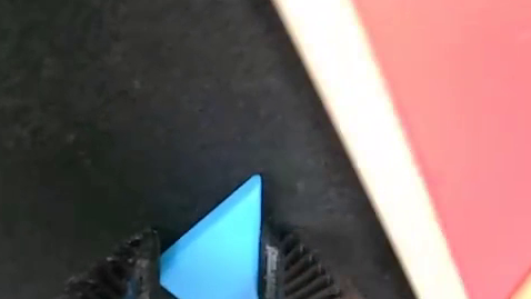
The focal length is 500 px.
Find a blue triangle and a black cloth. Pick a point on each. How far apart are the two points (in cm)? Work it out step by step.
Blue triangle: at (209, 268), depth ≈ 11.7 cm
Black cloth: at (76, 80), depth ≈ 10.0 cm
Offset in the image plane ≈ 4.8 cm
Depth offset = 11.7 - 10.0 = 1.7 cm
Distance = sqrt(offset in the image plane^2 + depth offset^2) = sqrt(4.8^2 + 1.7^2) = 5.1 cm
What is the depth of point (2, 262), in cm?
12.4
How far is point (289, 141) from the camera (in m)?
0.106
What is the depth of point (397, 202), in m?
0.109
